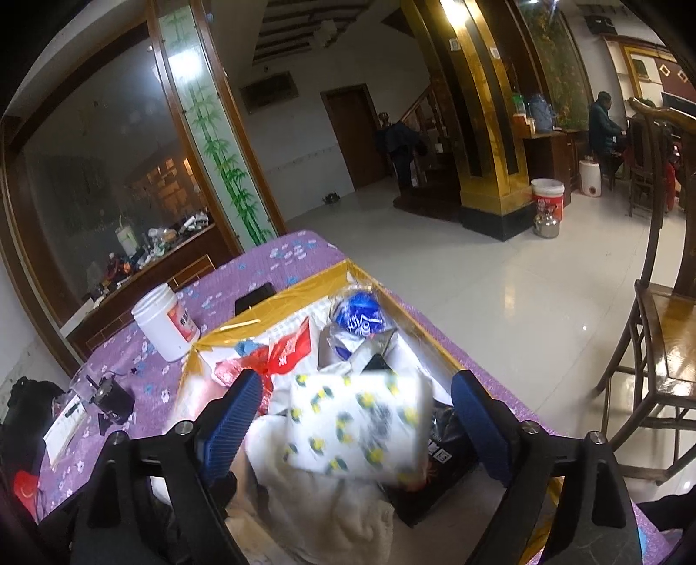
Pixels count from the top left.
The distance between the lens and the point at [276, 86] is 3.23 m.
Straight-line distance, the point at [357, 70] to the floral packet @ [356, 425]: 5.42 m.
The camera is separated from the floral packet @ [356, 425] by 0.11 m.
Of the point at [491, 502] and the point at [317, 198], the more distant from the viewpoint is the point at [317, 198].
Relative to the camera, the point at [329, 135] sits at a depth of 3.99 m.
